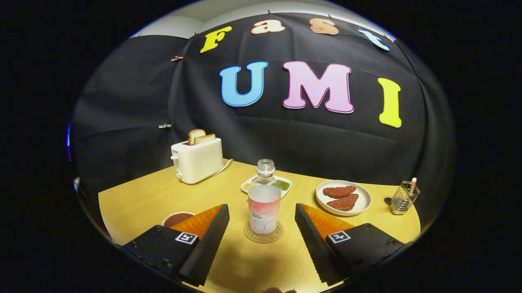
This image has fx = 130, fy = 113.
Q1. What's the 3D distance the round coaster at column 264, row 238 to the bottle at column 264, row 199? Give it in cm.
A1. ~12.8 centimeters

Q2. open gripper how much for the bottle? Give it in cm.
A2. ~5.3 centimeters

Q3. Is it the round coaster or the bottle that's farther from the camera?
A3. The round coaster

